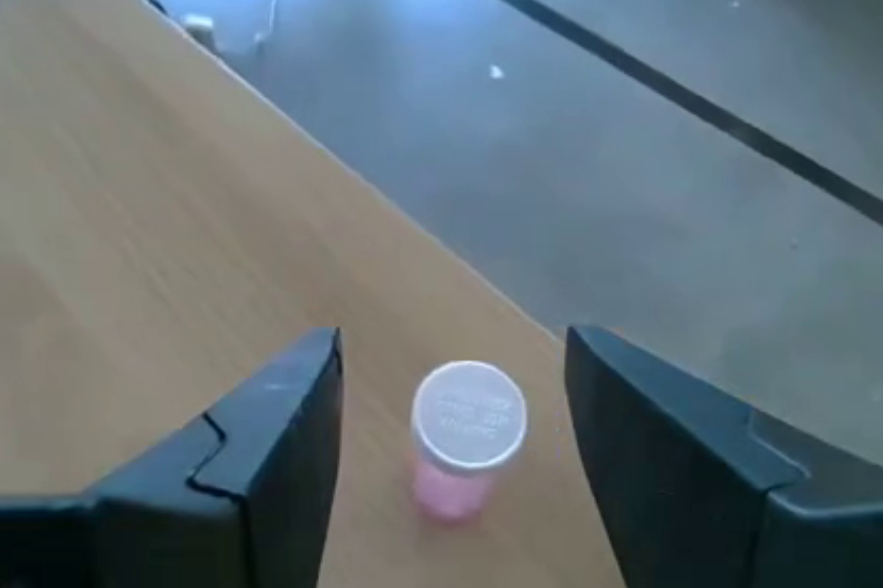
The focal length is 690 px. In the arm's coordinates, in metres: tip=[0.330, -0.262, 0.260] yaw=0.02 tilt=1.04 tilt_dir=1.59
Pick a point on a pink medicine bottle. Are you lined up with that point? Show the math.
Pink medicine bottle: at (463, 436)
Going straight down, the gripper lands at: (446, 477)
Offset right in the picture ≈ 0.004 m
Offset up in the picture ≈ 0.008 m
Picture right, in the arm's axes = (cos(yaw), sin(yaw)) = (cos(0.02), sin(0.02)) = (1.000, 0.020)
Picture up, in the arm's axes = (-sin(yaw), cos(yaw)) = (-0.020, 1.000)
Move = offset right × picture right + offset up × picture up = 0.004 × (1.000, 0.020) + 0.008 × (-0.020, 1.000) = (0.004, 0.008) m
New position = tip + move = (0.330, -0.262) + (0.004, 0.008) = (0.334, -0.254) m
Distance to move = √(0.004² + 0.008²) = 0.009 m
Lined up (within 0.02 m)? 0.009 < 0.02, so yes
